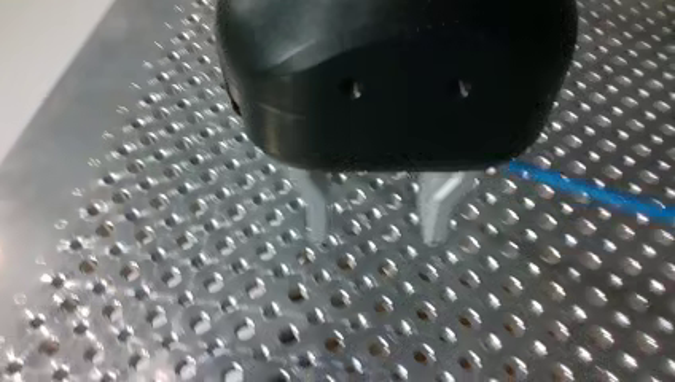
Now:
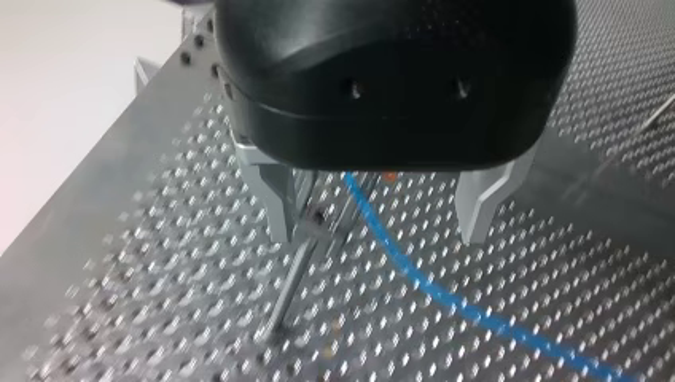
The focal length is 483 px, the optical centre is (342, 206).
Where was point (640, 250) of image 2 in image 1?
out of view
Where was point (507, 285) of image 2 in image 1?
[599, 78]
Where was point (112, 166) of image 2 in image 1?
[111, 40]
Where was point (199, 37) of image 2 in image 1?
out of view
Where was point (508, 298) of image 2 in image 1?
[604, 91]
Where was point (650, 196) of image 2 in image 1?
out of view
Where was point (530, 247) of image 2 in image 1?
[620, 35]
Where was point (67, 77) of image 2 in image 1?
out of view
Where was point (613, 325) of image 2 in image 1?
out of view
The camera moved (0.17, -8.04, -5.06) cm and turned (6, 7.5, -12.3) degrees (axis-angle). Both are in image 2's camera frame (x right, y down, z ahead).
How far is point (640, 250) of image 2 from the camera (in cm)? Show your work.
In image 1: out of view, so can't triangulate
Estimated depth ≈ 46.5 cm
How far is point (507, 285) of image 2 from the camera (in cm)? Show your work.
In image 1: (599, 78)
Lens distortion: small
With the camera's turn undone = (599, 78) rotated by (-6, -7.5, 12.3) degrees = (534, 183)
Disparity in y = 183 - 285 = -102 px
Pixels from centre = 183 - 206 = -23 px
Depth = (focal length · move down - pixels from centre · move ahead) / disparity = (483 · (-8.04) - (-23) · (-5.06)) / (-102) = (-3883.32 - 116.38) / (-102) = -3999.7 / (-102) = 39.2 cm
